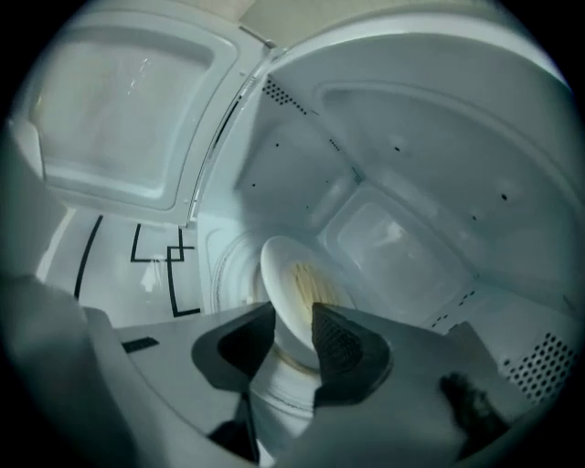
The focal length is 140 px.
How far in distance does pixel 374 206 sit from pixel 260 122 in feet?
0.795

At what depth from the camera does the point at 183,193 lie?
0.458ft

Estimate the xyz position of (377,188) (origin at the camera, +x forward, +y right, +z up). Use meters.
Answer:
(0.236, 0.160, 0.086)

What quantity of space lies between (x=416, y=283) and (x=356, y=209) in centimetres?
18.5

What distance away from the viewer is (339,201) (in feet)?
0.955

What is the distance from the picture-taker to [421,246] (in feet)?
0.602

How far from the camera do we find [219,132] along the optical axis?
117 millimetres

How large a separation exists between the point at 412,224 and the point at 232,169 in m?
0.287

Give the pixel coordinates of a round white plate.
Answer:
(283,266)

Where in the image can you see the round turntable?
(225, 273)

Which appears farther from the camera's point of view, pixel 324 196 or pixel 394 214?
pixel 324 196

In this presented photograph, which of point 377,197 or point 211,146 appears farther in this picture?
point 377,197

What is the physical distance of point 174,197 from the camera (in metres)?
0.137

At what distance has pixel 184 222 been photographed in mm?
162

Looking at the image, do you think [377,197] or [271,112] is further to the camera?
[377,197]

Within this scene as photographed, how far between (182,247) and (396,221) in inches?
13.56

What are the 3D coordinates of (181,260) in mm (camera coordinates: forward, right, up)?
(144, -143, -34)

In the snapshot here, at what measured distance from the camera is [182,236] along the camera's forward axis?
16.3 centimetres

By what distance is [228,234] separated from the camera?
176 mm
